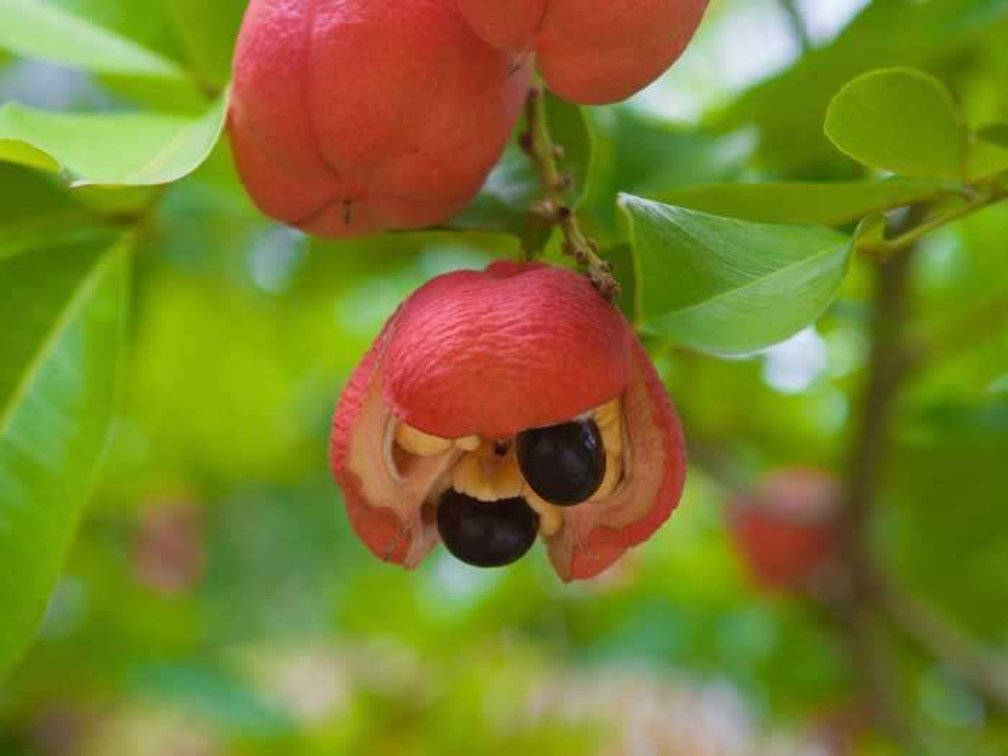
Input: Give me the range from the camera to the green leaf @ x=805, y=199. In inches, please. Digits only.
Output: 16.1
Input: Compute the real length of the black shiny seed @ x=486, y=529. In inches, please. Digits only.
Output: 0.8
